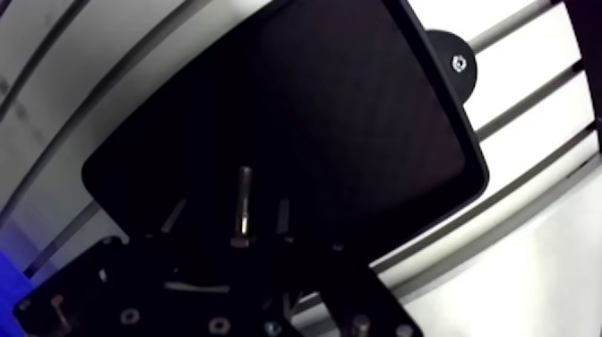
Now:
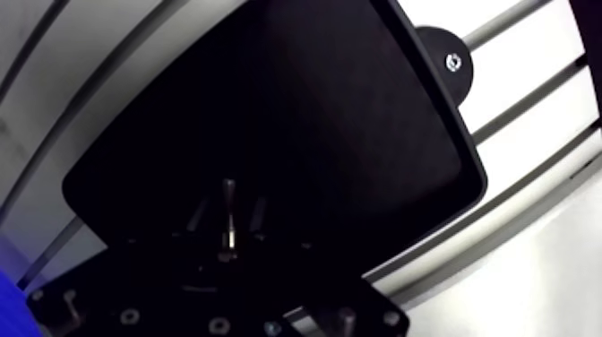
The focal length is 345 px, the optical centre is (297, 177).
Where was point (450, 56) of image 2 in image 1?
[456, 58]
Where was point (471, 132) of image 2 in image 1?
[475, 129]
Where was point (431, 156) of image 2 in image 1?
[436, 151]
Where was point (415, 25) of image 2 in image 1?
[424, 27]
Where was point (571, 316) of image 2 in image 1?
[568, 315]
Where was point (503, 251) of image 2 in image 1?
[503, 245]
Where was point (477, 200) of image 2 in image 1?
[479, 194]
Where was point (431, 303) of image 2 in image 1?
[433, 295]
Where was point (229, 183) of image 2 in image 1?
[246, 170]
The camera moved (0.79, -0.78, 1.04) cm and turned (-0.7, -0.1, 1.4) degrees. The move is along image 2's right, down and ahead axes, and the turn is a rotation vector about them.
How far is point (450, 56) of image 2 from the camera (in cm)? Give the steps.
In image 1: (456, 58)
Lens distortion: too large to triangulate
Depth by eye ≈ 14.3 cm
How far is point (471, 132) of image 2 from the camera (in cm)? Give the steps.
In image 1: (475, 129)
Lens distortion: too large to triangulate
Depth by eye ≈ 17.1 cm
